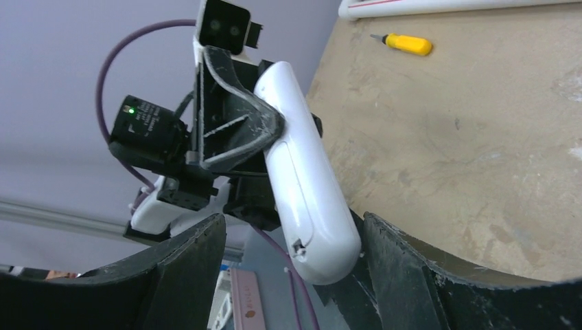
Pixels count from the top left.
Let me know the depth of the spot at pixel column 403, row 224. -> 31.3 cm
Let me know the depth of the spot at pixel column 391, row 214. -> 33.2 cm
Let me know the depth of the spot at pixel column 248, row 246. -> 73.7 cm
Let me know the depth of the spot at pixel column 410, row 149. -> 33.5 cm
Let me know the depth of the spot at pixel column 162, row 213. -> 43.8 cm
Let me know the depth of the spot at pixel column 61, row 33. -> 52.5 cm
